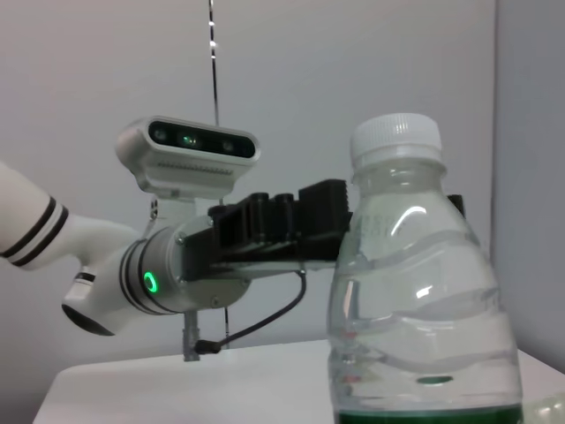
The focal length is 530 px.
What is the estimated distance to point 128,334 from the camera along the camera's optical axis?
2.412ft

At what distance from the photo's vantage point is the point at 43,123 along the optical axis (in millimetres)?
680

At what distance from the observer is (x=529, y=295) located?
74.5cm

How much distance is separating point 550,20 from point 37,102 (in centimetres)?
64.7

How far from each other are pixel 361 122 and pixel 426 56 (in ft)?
0.44

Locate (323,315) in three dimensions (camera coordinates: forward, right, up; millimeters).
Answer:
(798, 52, -153)

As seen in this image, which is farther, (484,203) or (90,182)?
(484,203)

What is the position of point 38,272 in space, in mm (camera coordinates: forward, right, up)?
(696, -322, -76)

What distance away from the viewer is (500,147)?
79.0 cm

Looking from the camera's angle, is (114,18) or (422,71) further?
(422,71)

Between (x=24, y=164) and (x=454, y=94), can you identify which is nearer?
(x=24, y=164)

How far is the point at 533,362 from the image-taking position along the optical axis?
2.267ft

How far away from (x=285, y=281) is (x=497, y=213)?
0.34m

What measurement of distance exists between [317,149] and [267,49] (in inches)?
6.00

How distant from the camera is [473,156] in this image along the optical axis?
80.3cm

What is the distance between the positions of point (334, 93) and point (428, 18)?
0.17 m

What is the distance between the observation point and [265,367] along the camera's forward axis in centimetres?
69.3

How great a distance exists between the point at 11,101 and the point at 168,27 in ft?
0.71

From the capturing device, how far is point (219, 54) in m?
0.72

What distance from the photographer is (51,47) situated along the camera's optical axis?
67.0 cm

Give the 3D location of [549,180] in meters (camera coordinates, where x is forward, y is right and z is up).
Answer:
(0.689, 0.333, 0.042)
